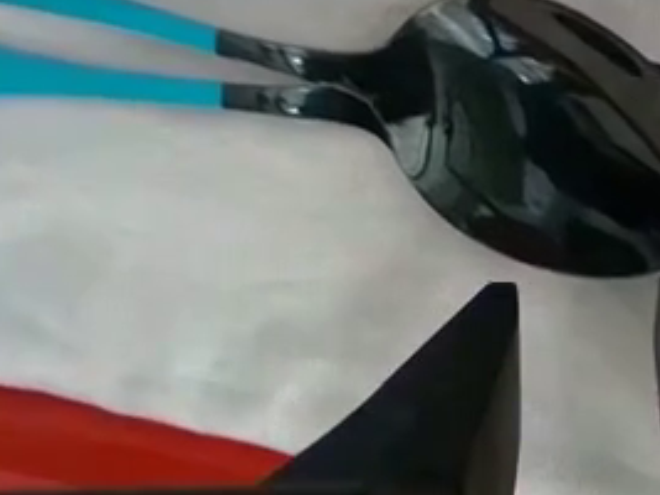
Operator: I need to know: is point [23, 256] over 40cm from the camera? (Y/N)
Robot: N
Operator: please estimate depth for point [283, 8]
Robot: approx. 15cm
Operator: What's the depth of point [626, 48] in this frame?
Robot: approx. 12cm
